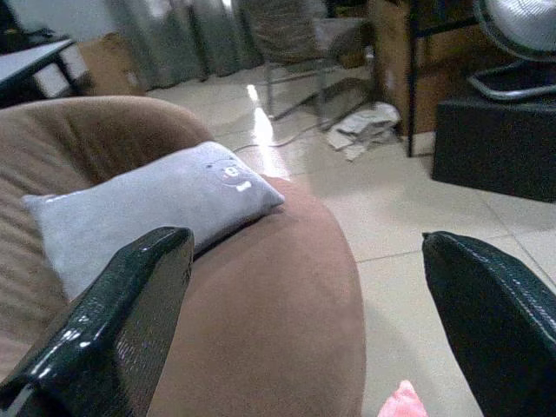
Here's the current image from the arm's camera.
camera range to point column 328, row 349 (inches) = 18.9
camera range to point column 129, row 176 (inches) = 25.1
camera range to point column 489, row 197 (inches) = 44.2
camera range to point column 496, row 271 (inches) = 2.9
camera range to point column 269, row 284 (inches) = 21.9
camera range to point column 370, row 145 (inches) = 58.0
